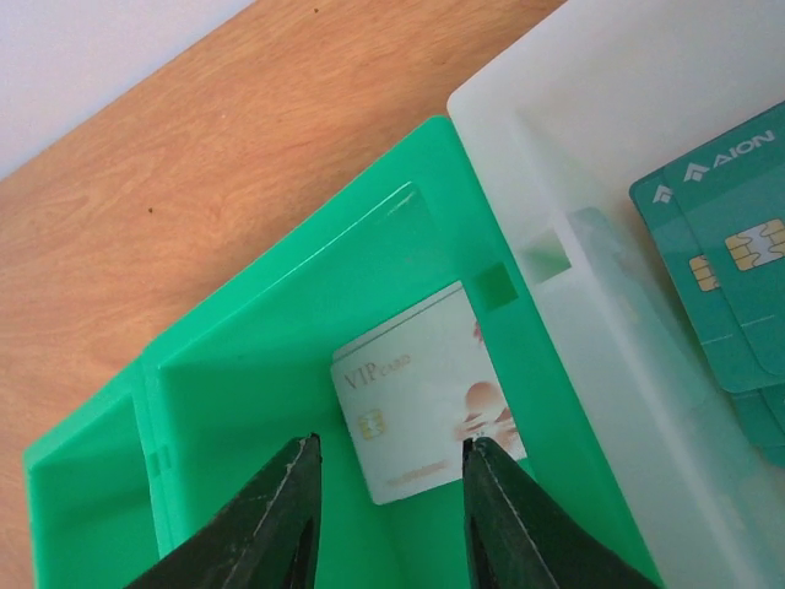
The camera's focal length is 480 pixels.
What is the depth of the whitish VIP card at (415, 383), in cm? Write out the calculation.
Actual size ≈ 5.8 cm
Opposite edges: (392, 318), (451, 481)
Size in the image = sqrt((451 - 392)^2 + (481 - 318)^2) = 173 px
Depth = focal length * actual size / size in the image = 480 * 5.8 / 173 = 16.1 cm
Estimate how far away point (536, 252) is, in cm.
7.5
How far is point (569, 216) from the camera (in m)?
0.08
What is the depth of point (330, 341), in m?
0.18
